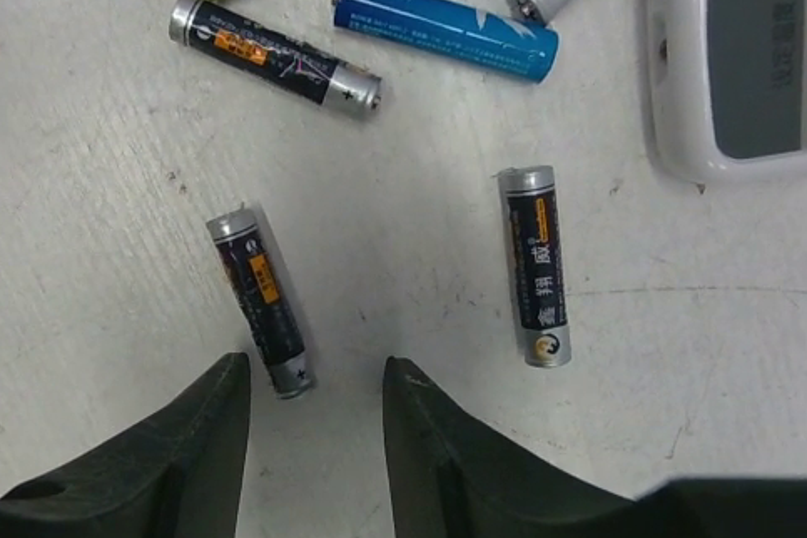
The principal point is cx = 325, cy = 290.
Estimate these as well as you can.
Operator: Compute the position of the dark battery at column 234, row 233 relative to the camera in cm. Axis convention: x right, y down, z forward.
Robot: [-1.9, -1.2, 13.5]
